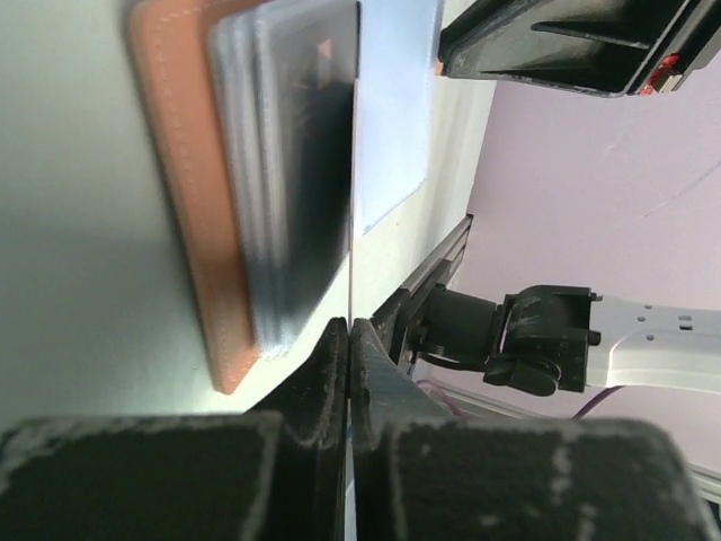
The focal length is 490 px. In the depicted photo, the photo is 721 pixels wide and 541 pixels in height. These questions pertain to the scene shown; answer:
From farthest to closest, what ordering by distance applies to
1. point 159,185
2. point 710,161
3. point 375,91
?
point 710,161 > point 375,91 > point 159,185

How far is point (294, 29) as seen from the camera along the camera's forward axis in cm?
10.5

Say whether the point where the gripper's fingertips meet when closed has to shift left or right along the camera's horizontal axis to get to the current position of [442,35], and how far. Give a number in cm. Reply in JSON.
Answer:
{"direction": "right", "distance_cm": 3.8}

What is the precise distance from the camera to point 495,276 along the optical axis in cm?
74.7

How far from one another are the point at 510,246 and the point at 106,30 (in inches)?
27.63

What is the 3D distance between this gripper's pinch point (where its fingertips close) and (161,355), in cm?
5.7

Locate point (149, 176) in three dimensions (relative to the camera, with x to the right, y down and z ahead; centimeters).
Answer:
(-4.1, -1.8, 9.3)

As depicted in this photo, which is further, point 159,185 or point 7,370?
point 159,185

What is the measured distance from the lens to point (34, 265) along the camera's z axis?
7.5 cm

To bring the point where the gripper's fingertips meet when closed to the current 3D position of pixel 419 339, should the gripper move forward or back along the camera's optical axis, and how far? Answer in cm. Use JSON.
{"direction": "forward", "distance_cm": 27.9}

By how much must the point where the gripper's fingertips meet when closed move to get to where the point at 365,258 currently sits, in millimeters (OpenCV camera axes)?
(6, -25, 106)

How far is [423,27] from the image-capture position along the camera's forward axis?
0.188 metres

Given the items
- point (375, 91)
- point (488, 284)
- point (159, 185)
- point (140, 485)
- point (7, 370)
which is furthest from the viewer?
point (488, 284)

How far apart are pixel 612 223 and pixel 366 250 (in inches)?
21.39

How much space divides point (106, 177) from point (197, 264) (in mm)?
31

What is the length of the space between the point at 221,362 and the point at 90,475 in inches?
4.02

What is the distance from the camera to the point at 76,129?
7.6 centimetres

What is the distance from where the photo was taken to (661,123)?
2.022 feet

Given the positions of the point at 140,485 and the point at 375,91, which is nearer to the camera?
the point at 140,485

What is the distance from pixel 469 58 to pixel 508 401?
26.57 inches

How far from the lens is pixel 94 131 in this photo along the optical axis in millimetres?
79

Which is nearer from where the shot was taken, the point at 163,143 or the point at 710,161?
the point at 163,143

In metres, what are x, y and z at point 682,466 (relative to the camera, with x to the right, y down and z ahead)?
(0.022, 0.013, 0.033)

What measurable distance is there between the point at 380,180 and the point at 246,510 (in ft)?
0.569

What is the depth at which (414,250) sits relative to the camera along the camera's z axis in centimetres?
38.0

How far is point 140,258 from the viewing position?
97mm

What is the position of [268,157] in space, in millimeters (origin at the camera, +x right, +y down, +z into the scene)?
(-21, -26, 111)
